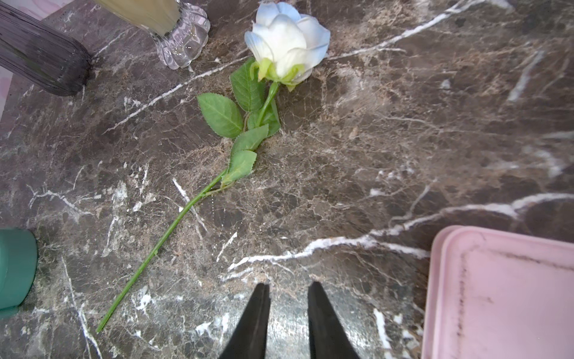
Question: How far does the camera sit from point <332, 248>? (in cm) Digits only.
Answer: 18.4

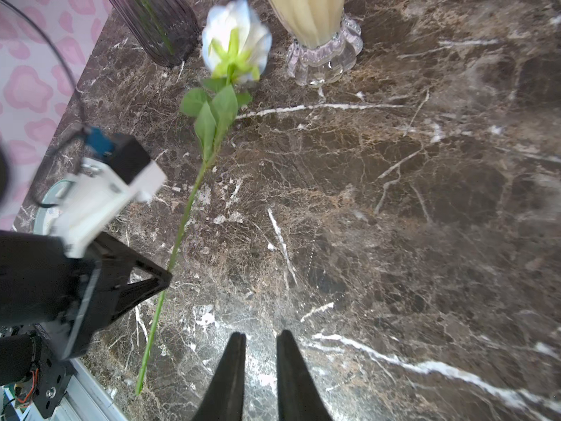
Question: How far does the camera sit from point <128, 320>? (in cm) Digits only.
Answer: 30.8

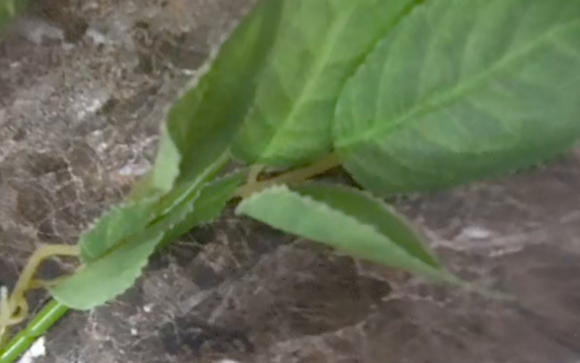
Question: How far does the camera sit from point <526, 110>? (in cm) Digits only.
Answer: 11.3

